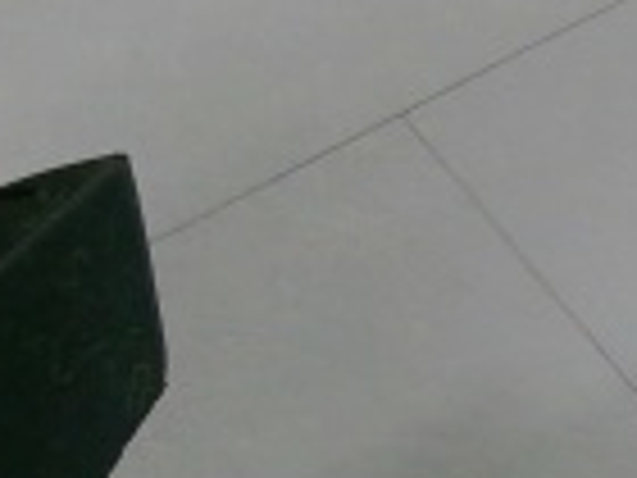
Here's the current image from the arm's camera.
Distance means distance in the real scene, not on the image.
Prompt: Say how far pixel (552, 147) is from pixel (379, 371).
Response: 4.8cm.

Prompt: Say how far pixel (393, 348) is from pixel (56, 211).
Response: 6.7cm.

Prompt: Say how far pixel (407, 20) is from pixel (566, 116).
Response: 3.4cm.

Prompt: Depth of pixel (407, 20) from the viewer?
Response: 17.6cm.

